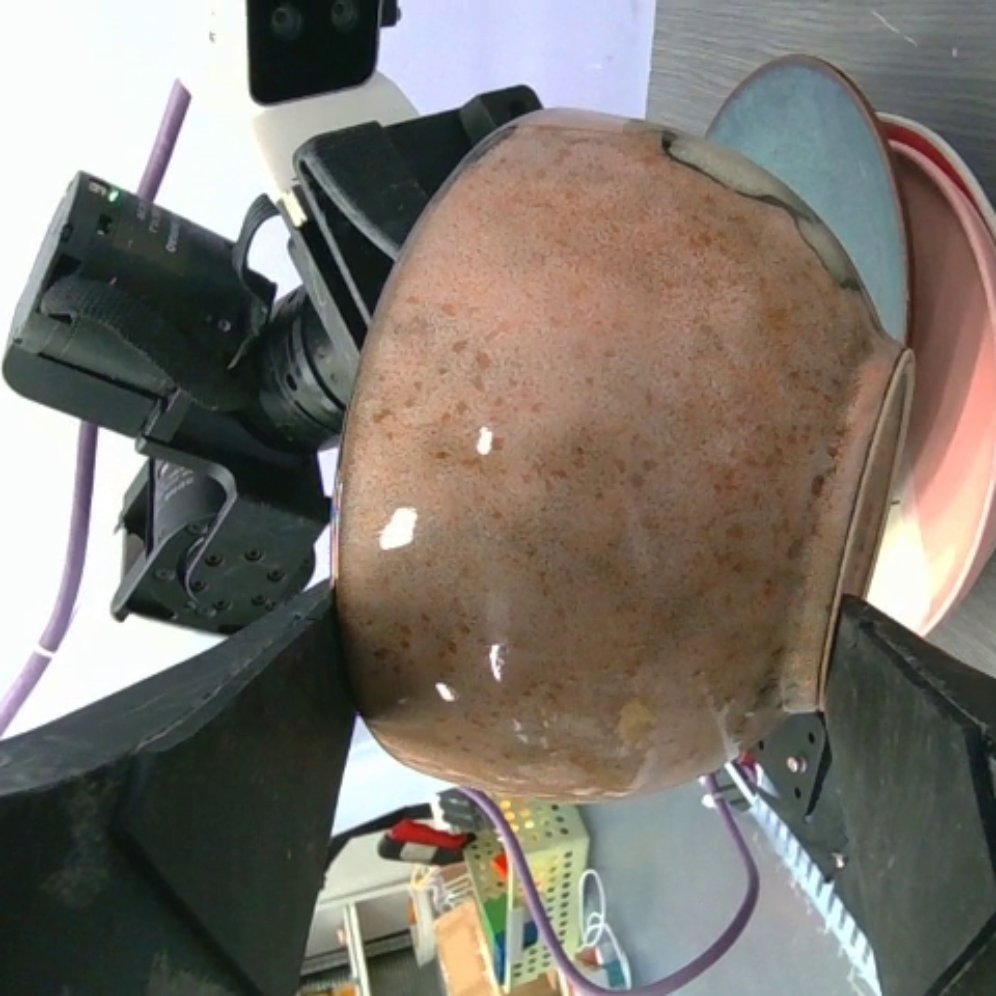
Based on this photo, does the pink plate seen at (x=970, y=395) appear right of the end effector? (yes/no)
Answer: yes
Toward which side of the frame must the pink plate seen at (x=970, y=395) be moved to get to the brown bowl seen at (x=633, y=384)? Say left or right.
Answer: left
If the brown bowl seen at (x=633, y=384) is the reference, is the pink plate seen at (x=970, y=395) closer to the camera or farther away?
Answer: farther
